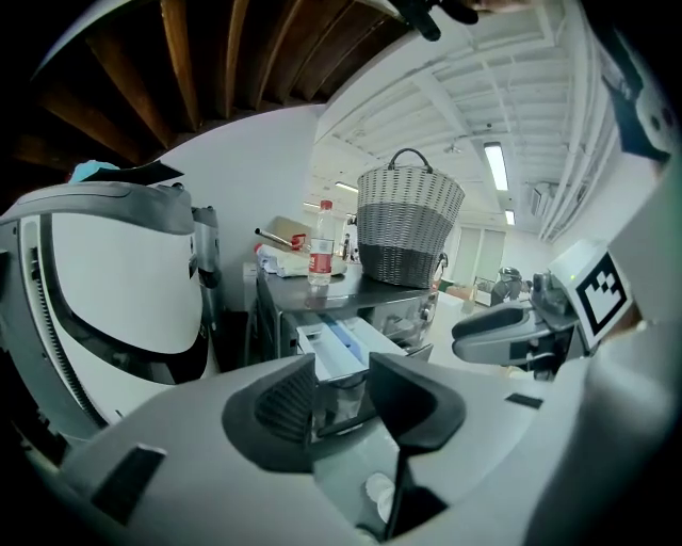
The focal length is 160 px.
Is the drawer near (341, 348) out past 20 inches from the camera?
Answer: no
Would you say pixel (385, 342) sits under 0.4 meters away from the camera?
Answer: yes
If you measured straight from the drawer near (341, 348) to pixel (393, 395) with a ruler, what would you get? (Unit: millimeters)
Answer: Looks like 216 millimeters.
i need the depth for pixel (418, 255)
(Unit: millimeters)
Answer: Pixel (418, 255) sits about 536 millimeters away.
